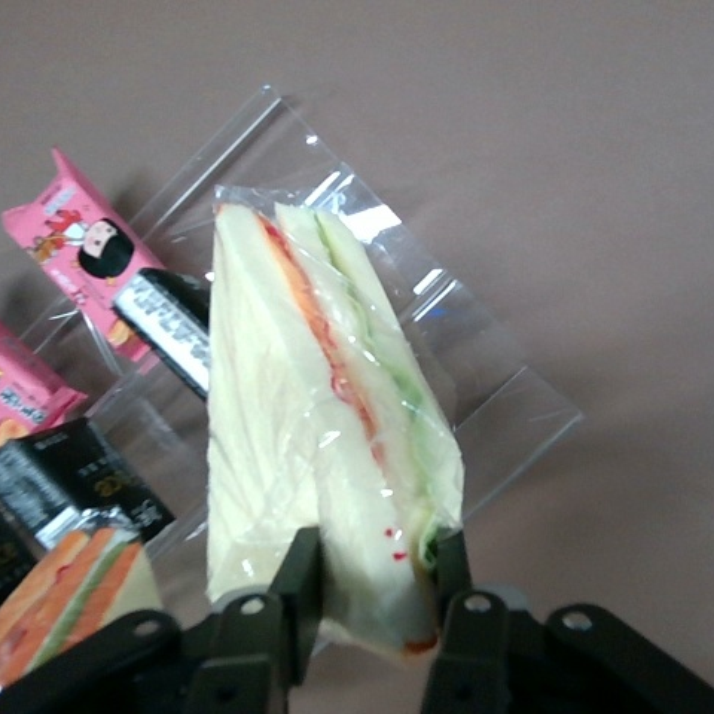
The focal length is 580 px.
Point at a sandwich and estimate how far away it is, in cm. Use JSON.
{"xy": [322, 424], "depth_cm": 14.1}
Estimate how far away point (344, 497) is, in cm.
13.5
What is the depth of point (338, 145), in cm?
36.5
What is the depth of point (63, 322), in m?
0.38
